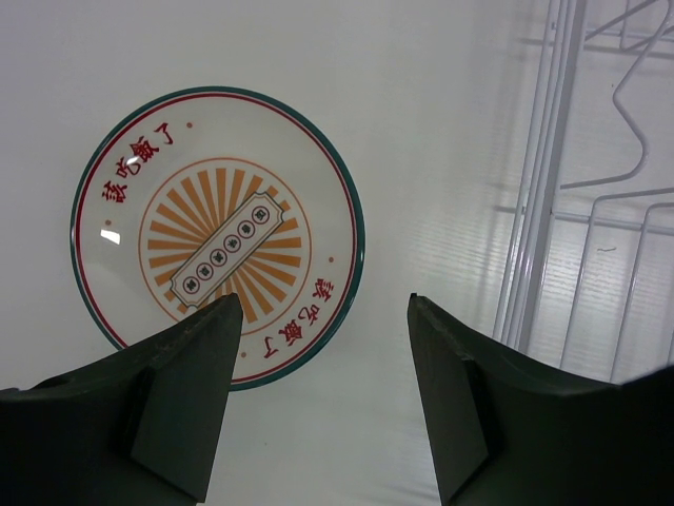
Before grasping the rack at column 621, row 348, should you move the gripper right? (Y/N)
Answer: Y
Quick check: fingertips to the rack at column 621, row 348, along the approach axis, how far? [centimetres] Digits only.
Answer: 4.2
